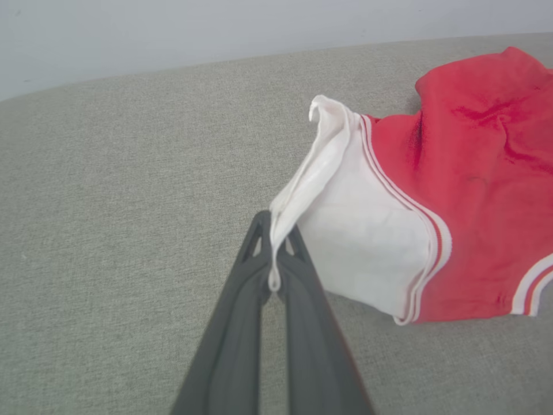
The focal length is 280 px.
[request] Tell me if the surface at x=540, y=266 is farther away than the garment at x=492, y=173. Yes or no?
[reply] No
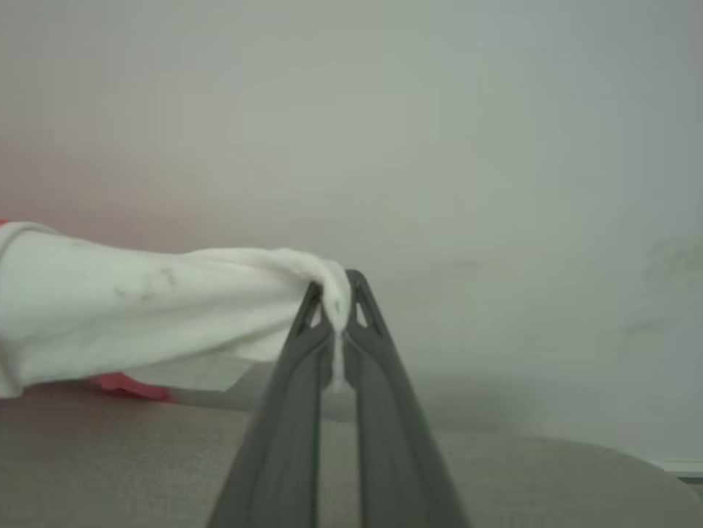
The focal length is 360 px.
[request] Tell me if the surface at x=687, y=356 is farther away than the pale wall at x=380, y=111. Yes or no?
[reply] Yes
